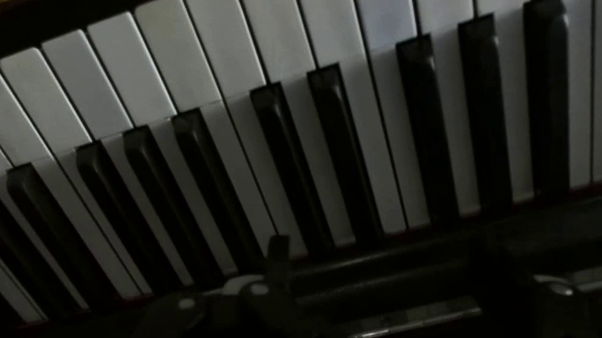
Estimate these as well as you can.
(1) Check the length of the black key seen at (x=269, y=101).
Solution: roughly 0.094 meters
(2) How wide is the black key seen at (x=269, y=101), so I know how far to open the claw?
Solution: roughly 0.015 meters
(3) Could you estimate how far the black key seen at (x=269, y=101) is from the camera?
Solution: roughly 0.201 meters
